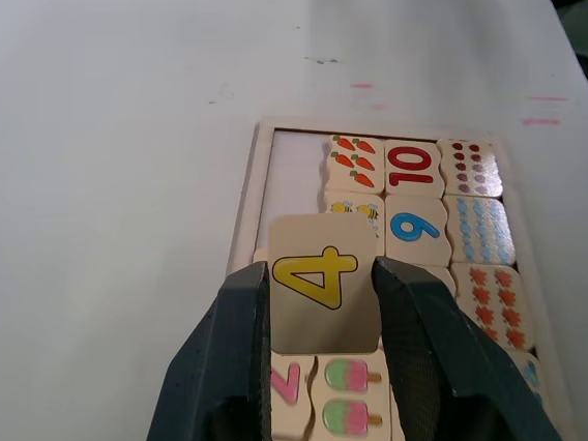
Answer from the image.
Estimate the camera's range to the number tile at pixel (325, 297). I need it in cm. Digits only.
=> 9.6
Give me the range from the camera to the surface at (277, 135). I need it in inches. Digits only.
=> 8.5
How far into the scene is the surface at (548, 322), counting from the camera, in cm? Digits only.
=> 16.3
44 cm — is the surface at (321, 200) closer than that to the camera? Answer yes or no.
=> yes
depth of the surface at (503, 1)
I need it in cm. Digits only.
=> 29.2
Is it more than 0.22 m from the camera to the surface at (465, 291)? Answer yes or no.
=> no
